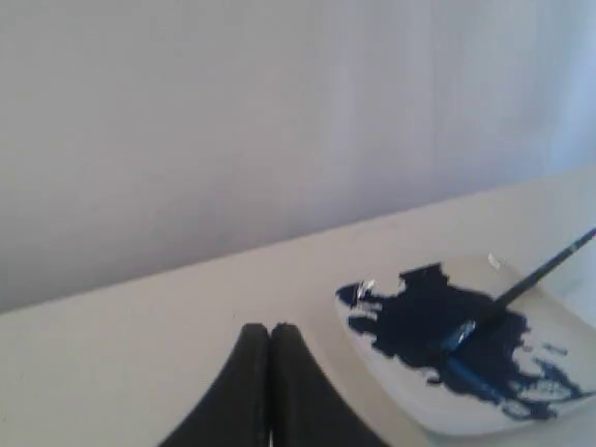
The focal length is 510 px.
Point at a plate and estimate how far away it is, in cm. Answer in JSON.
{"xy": [420, 407], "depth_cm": 46.9}
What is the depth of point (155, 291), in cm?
68.0
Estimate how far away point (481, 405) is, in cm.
46.4
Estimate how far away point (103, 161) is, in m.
0.638
